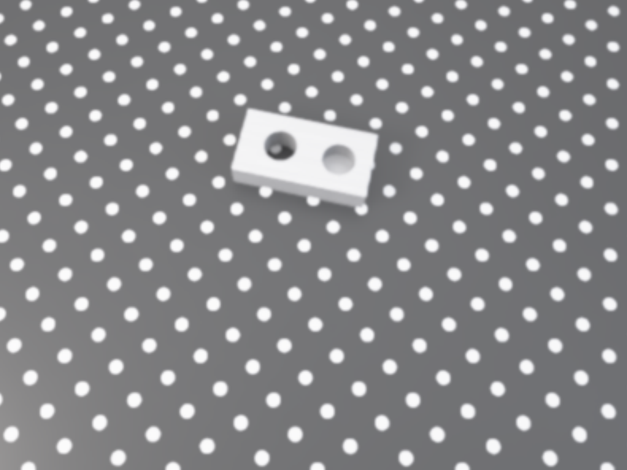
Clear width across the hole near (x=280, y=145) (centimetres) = 1.7
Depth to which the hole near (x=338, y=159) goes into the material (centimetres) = 1.2
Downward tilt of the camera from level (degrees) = 72
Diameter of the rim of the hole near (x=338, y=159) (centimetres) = 1.7
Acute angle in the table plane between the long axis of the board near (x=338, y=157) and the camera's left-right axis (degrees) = 12
